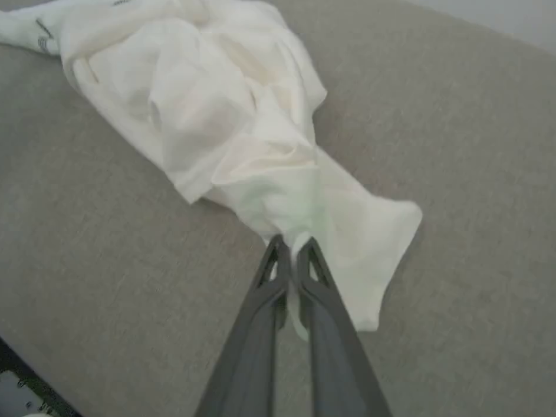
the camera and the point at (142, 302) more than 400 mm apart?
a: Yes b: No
b
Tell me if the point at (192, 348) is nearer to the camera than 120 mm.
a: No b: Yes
a
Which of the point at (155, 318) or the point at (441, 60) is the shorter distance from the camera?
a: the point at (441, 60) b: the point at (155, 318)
b
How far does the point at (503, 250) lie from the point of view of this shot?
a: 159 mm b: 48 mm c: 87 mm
a
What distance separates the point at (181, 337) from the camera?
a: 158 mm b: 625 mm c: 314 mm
a
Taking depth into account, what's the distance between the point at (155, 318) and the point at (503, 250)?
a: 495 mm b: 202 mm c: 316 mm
b
